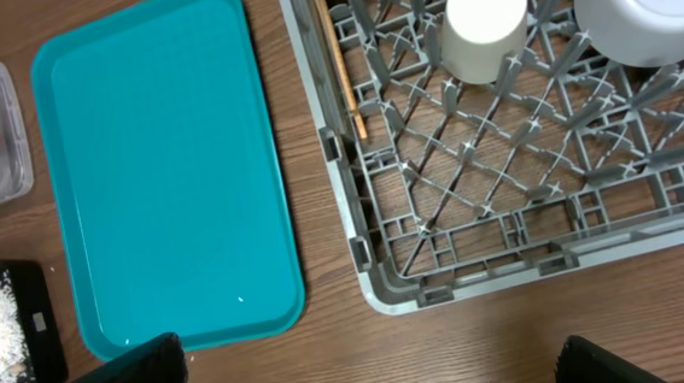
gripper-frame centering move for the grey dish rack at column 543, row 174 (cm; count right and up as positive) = (16.8, -5.2)
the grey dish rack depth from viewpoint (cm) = 38.1
